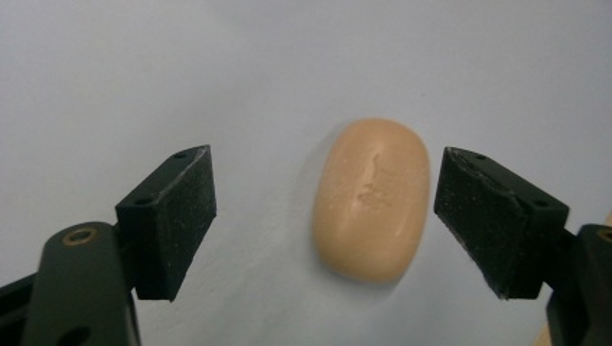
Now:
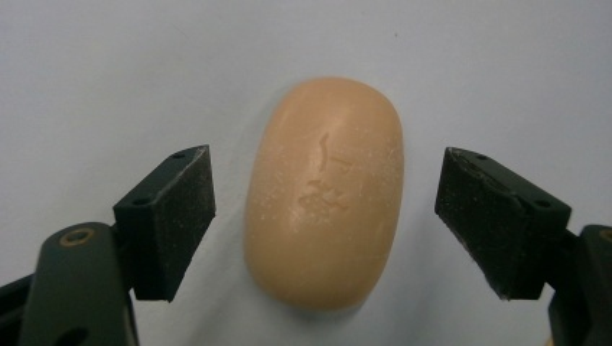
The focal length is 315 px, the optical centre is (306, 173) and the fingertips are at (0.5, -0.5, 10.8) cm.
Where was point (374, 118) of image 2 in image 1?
[410, 147]
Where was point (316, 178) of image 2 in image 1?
[370, 183]
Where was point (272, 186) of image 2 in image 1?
[338, 186]
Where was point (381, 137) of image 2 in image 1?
[415, 160]
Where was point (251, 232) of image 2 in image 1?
[321, 217]
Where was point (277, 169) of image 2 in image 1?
[342, 175]
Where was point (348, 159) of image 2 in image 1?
[392, 172]
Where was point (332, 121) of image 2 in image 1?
[381, 146]
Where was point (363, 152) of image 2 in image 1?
[402, 168]
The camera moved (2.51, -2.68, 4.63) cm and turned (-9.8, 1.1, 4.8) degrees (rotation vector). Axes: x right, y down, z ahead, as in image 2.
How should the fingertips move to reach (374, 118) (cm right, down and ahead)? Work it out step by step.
Match in image 1: (410, 147)
Lens distortion: small
Corrected for the turn = (410, 147) rotated by (9.8, -1.1, -4.8) degrees = (402, 83)
Parallax in y = 83 - 118 = -35 px
Pixels from centre = 83 - 173 = -90 px
Depth = (focal length · move down - pixels from centre · move ahead) / parallax = (315 · (-2.68) - (-90) · 4.63) / (-35) = (-844.2 - (-416.7)) / (-35) = -427.5 / (-35) = 12.2 cm
Right of the camera = (x - centre x) · depth / focal length = (374 - 306) · 12.2 / 315 = 2.6 cm
Down from the camera = (y - centre y) · depth / focal length = (118 - 173) · 12.2 / 315 = -2.1 cm
Offset = (right, down, depth) - fingertips = (2.6, -2.1, 12.2) - (0.5, -0.5, 10.8) = (2.1, -1.6, 1.4) cm
If I closed now, would that point be between the fingertips? no
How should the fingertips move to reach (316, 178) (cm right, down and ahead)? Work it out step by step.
Match in image 1: (370, 183)
Lens distortion: small
Corrected for the turn = (370, 183) rotated by (9.8, -1.1, -4.8) degrees = (363, 124)
Parallax in y = 124 - 178 = -54 px
Pixels from centre = 124 - 173 = -49 px
Depth = (focal length · move down - pixels from centre · move ahead) / parallax = (315 · (-2.68) - (-49) · 4.63) / (-54) = (-844.2 - (-226.87)) / (-54) = -617.33 / (-54) = 11.4 cm
Right of the camera = (x - centre x) · depth / focal length = (316 - 306) · 11.4 / 315 = 0.4 cm
Down from the camera = (y - centre y) · depth / focal length = (178 - 173) · 11.4 / 315 = 0.2 cm
Offset = (right, down, depth) - fingertips = (0.4, 0.2, 11.4) - (0.5, -0.5, 10.8) = (-0.1, 0.7, 0.6) cm
If I closed now, would that point be between the fingertips? yes
